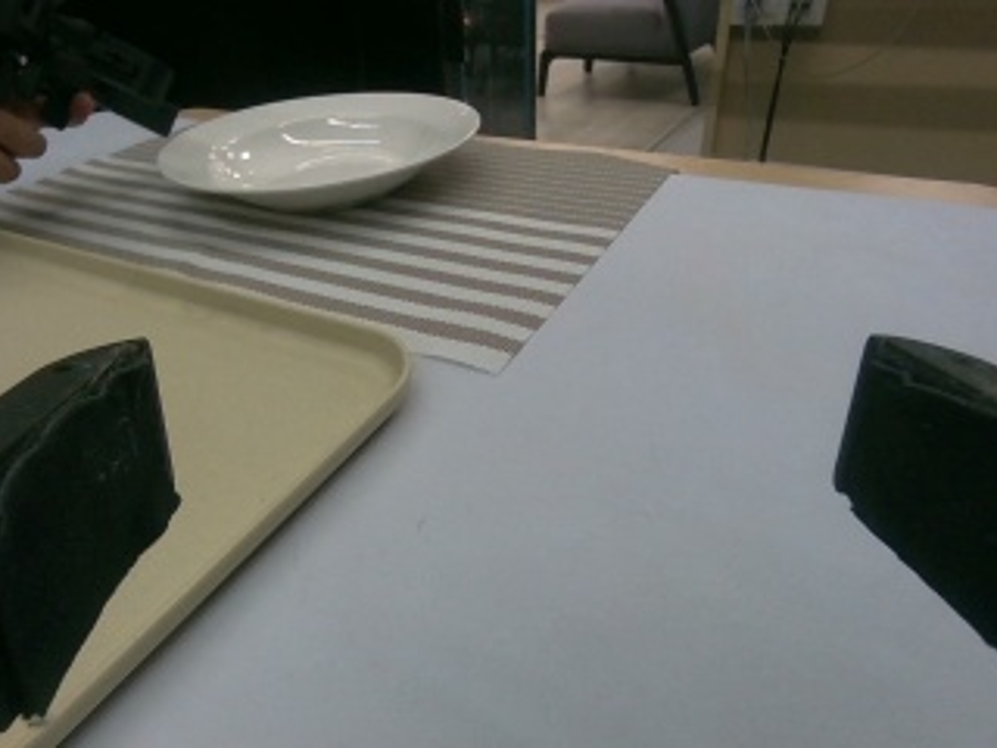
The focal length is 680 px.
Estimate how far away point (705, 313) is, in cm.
30.1
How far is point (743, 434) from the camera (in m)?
0.234
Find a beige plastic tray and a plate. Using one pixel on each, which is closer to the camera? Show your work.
Beige plastic tray: pixel (281, 378), depth ~ 27.6 cm
Plate: pixel (319, 151), depth ~ 50.8 cm
Compare the depths: 27.6 < 50.8
Answer: beige plastic tray
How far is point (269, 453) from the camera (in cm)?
23.9
